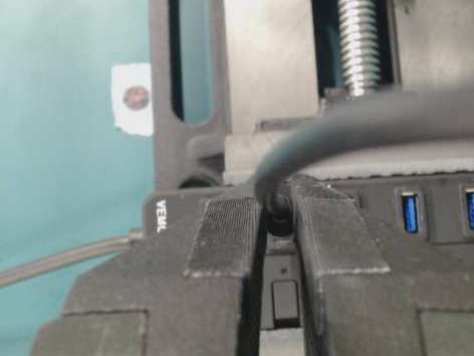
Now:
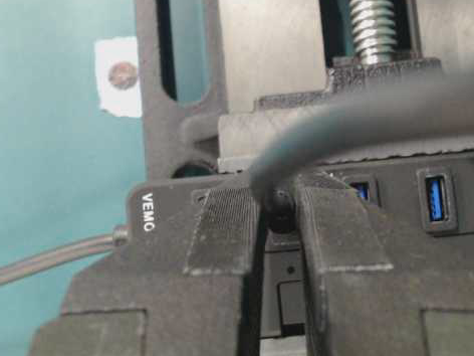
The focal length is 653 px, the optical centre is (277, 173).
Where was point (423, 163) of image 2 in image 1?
[400, 182]
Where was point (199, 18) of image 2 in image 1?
[206, 49]
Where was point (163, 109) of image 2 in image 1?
[172, 128]
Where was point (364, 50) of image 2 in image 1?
[352, 84]
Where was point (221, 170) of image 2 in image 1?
[226, 182]
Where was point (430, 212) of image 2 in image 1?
[405, 225]
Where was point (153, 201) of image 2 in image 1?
[166, 208]
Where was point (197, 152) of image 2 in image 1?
[201, 168]
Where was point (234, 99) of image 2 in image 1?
[236, 122]
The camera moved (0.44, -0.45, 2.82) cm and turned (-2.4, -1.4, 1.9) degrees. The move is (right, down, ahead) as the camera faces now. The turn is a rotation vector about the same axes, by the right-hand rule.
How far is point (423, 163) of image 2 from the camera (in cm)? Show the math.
Match in image 1: (400, 182)
Lens distortion: small
Without the rotation = (400, 182) rotated by (2.4, 1.4, -1.9) degrees = (416, 150)
Parallax in y = 150 - 163 = -13 px
Pixels from centre = 150 - 173 = -23 px
Depth = (focal length * move down - pixels from centre * move ahead) / parallax = (653 * (-0.45) - (-23) * 2.82) / (-13) = (-293.85 - (-64.86)) / (-13) = -228.99 / (-13) = 17.6 cm
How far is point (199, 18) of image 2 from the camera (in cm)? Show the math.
Match in image 1: (206, 49)
Lens distortion: small
Without the rotation = (206, 49) rotated by (2.4, 1.4, -1.9) degrees = (217, 23)
Parallax in x = 217 - 199 = 18 px
Pixels from centre = 217 - 277 = -60 px
Depth = (focal length * move right - pixels from centre * move ahead) / parallax = (653 * 0.44 - (-60) * 2.82) / 18 = (287.32 - (-169.2)) / 18 = 456.52 / 18 = 25.4 cm
